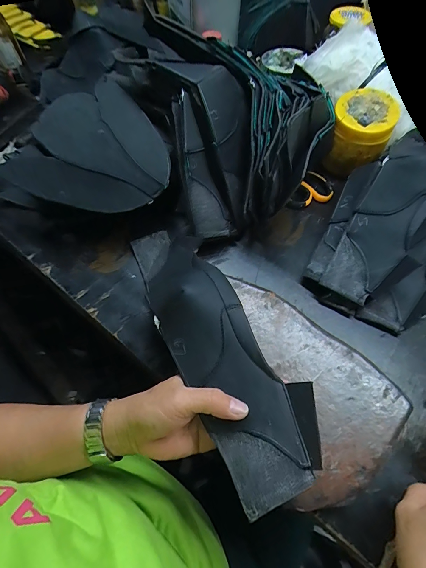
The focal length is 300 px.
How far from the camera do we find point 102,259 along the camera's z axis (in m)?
0.440

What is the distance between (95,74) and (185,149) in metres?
0.288

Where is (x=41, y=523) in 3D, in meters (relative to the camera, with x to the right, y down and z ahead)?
(-0.115, 0.161, 0.204)

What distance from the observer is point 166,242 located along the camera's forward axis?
0.448 metres

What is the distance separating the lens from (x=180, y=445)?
0.278m

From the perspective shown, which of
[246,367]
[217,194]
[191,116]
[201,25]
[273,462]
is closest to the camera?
[273,462]

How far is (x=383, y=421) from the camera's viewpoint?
0.309 m

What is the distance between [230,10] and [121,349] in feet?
3.594

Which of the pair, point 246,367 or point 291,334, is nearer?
point 246,367

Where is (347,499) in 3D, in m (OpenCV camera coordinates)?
(0.122, 0.197, 0.277)

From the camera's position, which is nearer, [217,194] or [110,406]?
[110,406]

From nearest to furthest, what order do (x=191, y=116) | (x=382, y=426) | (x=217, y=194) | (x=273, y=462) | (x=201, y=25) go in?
(x=273, y=462), (x=382, y=426), (x=191, y=116), (x=217, y=194), (x=201, y=25)

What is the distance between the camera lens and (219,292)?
0.296 metres

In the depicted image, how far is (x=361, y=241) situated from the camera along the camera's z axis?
0.393 m

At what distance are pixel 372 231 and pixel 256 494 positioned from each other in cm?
32.4

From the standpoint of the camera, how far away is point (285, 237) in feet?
1.478

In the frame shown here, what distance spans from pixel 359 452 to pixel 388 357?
120 millimetres

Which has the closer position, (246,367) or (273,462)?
(273,462)

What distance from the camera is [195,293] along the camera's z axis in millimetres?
292

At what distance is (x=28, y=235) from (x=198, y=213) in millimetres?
278

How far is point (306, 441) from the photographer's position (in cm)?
24.4

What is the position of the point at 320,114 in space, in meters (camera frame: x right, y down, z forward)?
(0.148, -0.232, 0.418)

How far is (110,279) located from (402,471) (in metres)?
0.402
